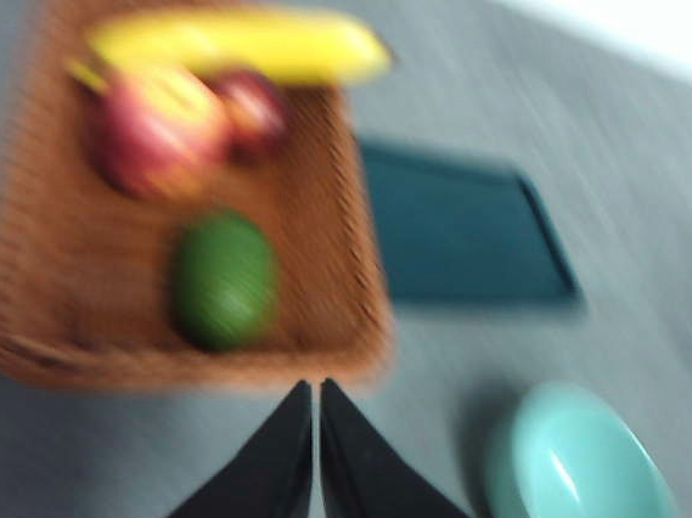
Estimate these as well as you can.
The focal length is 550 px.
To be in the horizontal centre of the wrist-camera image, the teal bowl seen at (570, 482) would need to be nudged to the left.
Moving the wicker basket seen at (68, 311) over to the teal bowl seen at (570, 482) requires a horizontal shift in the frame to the right.
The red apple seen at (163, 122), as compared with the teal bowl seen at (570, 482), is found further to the left in the image.
